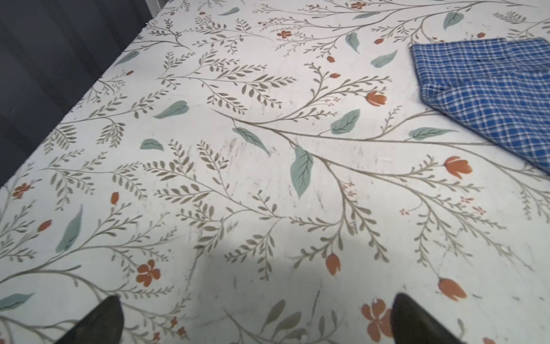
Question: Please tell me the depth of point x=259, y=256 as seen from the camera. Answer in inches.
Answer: It's about 6.3 in away.

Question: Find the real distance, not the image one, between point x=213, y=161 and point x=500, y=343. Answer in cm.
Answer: Looks like 17.9 cm.

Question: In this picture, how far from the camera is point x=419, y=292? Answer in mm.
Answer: That's 144 mm.

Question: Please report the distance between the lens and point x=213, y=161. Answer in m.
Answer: 0.200 m or so.

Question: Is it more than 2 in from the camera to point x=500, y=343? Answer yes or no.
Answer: yes

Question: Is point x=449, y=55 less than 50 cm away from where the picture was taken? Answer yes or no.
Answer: yes

